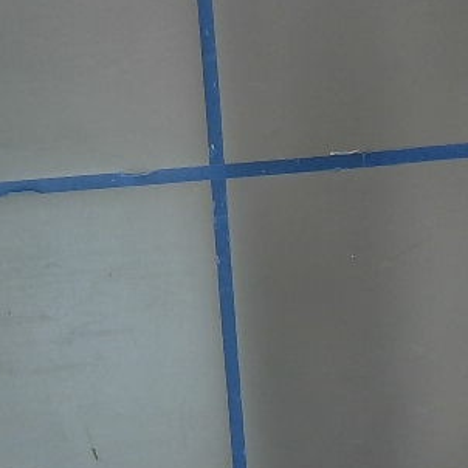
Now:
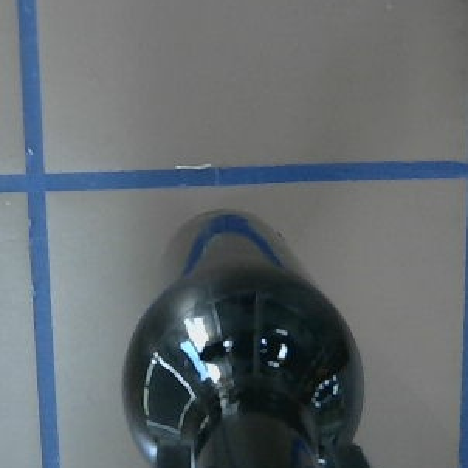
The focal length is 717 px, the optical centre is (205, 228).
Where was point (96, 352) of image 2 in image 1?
[269, 307]
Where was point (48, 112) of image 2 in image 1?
[226, 115]
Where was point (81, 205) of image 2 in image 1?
[254, 188]
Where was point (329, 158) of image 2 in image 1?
[454, 140]
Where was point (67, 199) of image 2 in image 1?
[243, 184]
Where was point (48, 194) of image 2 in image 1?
[228, 181]
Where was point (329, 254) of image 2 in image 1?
[457, 219]
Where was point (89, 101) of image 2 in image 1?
[259, 104]
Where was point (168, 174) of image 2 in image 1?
[323, 160]
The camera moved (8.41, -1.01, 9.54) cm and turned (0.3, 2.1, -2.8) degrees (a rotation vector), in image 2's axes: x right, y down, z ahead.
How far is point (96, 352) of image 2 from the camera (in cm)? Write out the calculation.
Same point in image 1: (269, 307)
Lens distortion: small
Corrected for the turn = (269, 307) rotated by (-0.3, -2.1, 2.8) degrees = (239, 313)
Disparity in x = 239 − 96 = 143 px
Pixels from centre = 239 − 205 = 34 px
Depth = (focal length × move right − pixels from centre × move ahead) ÷ disparity = (717 × 8.41 − 34 × 9.54) ÷ 143 = (6029.97 − 324.36) ÷ 143 = 5705.61 ÷ 143 = 39.9 cm
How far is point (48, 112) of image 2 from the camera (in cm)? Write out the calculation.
Same point in image 1: (226, 115)
Lens distortion: small
Corrected for the turn = (226, 115) rotated by (-0.3, -2.1, 2.8) degrees = (205, 119)
Disparity in x = 205 − 48 = 157 px
Pixels from centre = 205 − 205 = 0 px
Depth = (focal length × move right − pixels from centre × move ahead) ÷ disparity = (717 × 8.41 − 0 × 9.54) ÷ 157 = (6029.97 − 0) ÷ 157 = 6029.97 ÷ 157 = 38.4 cm
